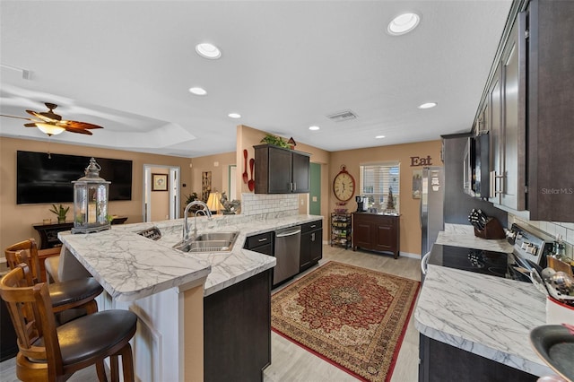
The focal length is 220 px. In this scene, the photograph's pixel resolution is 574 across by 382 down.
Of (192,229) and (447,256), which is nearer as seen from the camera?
(447,256)

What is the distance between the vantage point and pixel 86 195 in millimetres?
1820

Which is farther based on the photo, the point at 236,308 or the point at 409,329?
the point at 409,329

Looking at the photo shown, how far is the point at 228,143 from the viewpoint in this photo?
191 inches

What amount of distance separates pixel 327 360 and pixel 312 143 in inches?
149

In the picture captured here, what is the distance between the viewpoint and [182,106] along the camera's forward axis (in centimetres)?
267

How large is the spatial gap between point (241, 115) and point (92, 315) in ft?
8.07

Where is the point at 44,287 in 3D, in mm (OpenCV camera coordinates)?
(-947, 377, 848)

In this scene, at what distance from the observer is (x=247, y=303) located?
1.37 metres

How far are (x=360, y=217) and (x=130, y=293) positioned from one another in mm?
4670

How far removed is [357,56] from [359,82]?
0.42 metres

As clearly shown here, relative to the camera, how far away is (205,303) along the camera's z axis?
113 centimetres

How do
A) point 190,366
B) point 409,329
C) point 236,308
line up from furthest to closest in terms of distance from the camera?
point 409,329 → point 236,308 → point 190,366

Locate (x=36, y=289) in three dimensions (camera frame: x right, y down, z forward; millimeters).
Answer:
(-943, 370, 817)

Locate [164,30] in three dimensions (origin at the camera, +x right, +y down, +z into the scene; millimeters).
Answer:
(-761, -995, 1350)

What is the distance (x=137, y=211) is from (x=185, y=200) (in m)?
1.30

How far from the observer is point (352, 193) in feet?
17.4

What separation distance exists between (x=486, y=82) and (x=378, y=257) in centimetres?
352

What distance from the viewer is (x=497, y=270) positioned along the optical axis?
58.1 inches

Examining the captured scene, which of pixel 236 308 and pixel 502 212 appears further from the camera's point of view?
pixel 502 212

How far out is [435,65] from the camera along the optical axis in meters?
1.69

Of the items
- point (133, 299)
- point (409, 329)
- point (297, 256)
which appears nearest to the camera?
point (133, 299)

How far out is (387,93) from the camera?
221 cm
